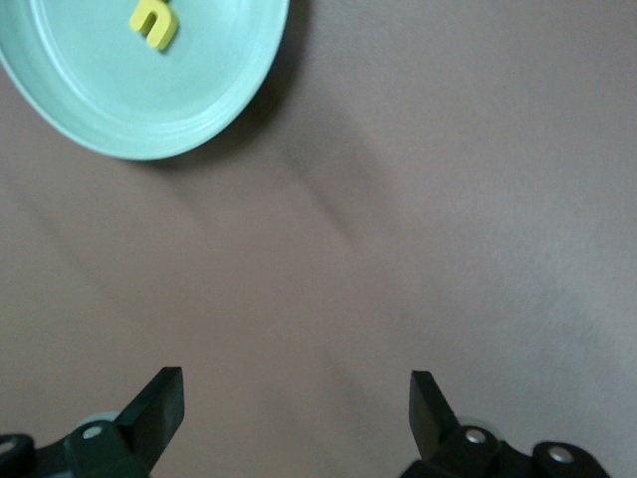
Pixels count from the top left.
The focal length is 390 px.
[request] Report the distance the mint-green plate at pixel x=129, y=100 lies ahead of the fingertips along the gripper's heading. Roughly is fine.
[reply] Approx. 10 cm.
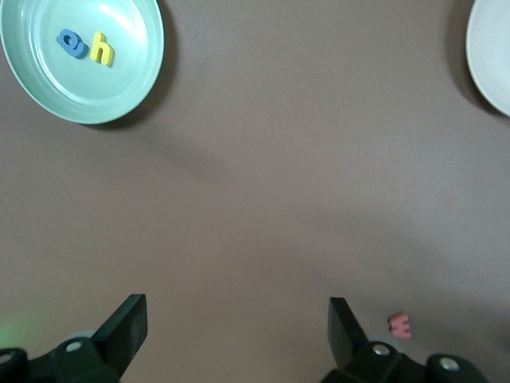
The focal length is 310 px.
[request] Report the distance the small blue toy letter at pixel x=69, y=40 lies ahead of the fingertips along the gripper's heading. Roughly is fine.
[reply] Approx. 24 cm.
